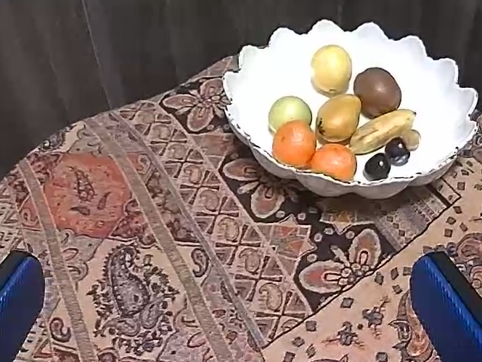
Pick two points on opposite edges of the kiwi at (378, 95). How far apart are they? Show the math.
Real size: about 5.6 cm
Edges: (368, 68), (386, 113)
Size in pixels = sqrt((386 - 368)^2 + (113 - 68)^2) = 48 px
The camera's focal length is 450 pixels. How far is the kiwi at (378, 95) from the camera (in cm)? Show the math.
Depth = focal length * real size / size in pixels = 450 * 5.6 / 48 = 52.5 cm
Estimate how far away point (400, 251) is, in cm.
38.4
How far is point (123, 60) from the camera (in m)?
0.608
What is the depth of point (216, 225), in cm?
42.6
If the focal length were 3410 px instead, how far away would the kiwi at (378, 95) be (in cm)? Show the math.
Depth = focal length * real size / size in pixels = 3410 * 5.6 / 48 = 397.8 cm
